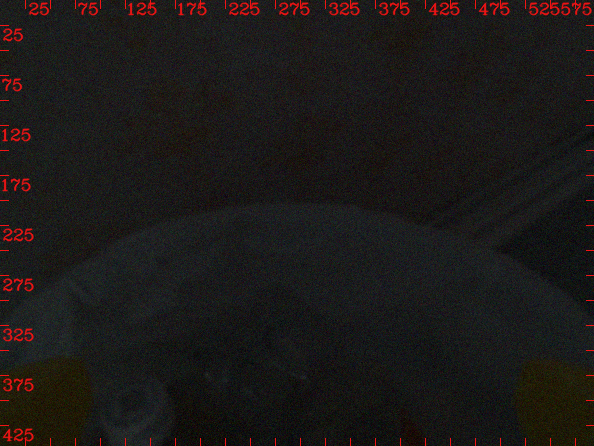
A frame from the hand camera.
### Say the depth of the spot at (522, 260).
46.0 cm

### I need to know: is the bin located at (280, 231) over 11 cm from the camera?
yes

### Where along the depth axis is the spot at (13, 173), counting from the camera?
17.5 cm

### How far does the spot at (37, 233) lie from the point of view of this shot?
20.8 cm

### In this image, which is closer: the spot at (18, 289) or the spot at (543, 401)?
the spot at (543, 401)

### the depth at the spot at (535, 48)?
34.0 cm

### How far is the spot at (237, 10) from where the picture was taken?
17.2 cm

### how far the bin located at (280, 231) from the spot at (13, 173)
11.3 cm

